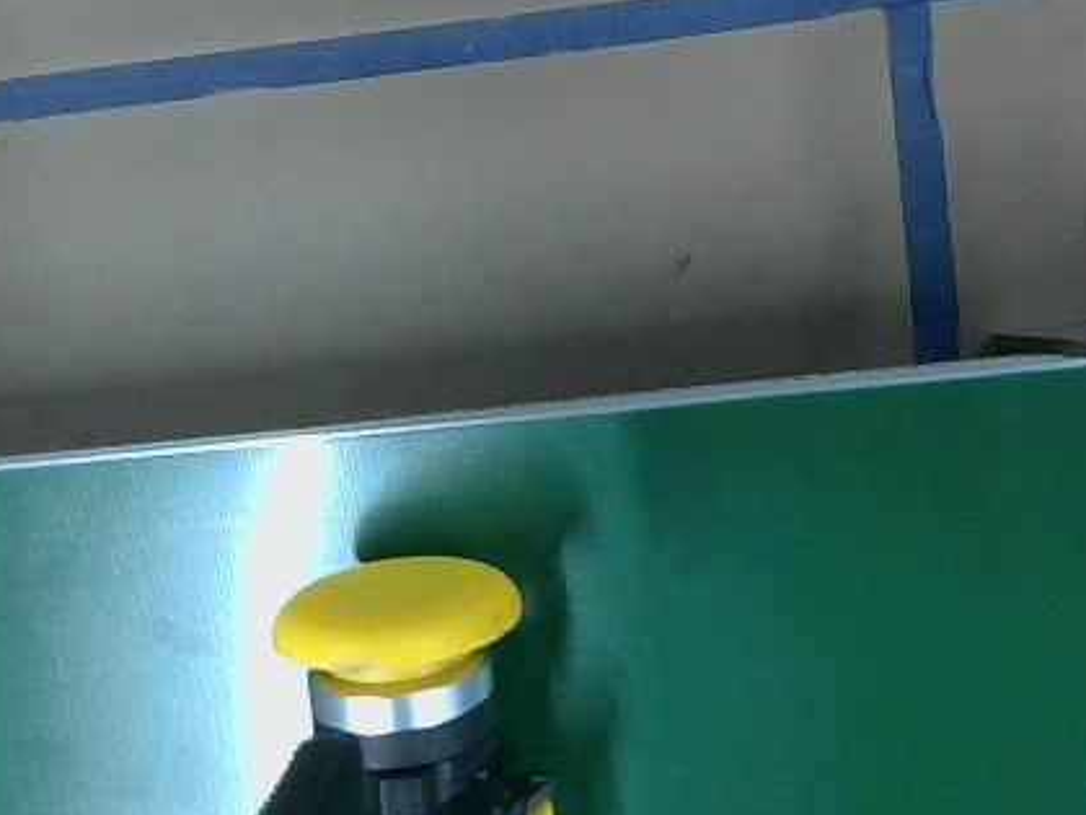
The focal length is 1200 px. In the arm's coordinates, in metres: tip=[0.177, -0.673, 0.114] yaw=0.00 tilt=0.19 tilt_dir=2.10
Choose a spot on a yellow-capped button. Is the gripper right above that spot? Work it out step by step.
Yellow-capped button: at (389, 622)
Going straight down, the gripper lands at: (730, 671)
Offset right in the picture ≈ -0.055 m
Offset up in the picture ≈ 0.012 m
Picture right, in the arm's axes = (cos(yaw), sin(yaw)) = (cos(0.00), sin(0.00)) = (1.000, 0.000)
Picture up, in the arm's axes = (-sin(yaw), cos(yaw)) = (0.000, 1.000)
Move = offset right · picture right + offset up · picture up = -0.055 · (1.000, 0.000) + 0.012 · (0.000, 1.000) = (-0.055, 0.012) m
New position = tip + move = (0.177, -0.673) + (-0.055, 0.012) = (0.122, -0.661) m
Distance to move = √((-0.055)² + 0.012²) = 0.056 m
Lined up (within 0.02 m)? 0.056 ≥ 0.02, so no
